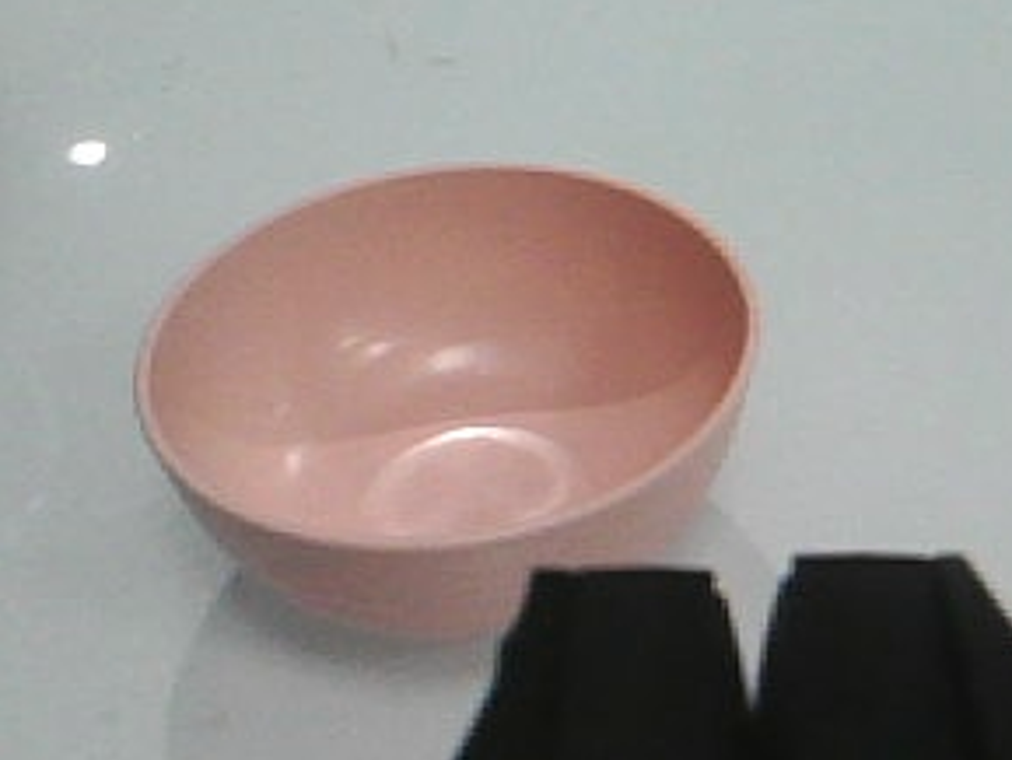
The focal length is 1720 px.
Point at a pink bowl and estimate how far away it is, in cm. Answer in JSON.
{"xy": [446, 383], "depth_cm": 43.6}
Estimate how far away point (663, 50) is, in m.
0.61
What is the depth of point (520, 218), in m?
0.44
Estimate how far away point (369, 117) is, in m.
0.57
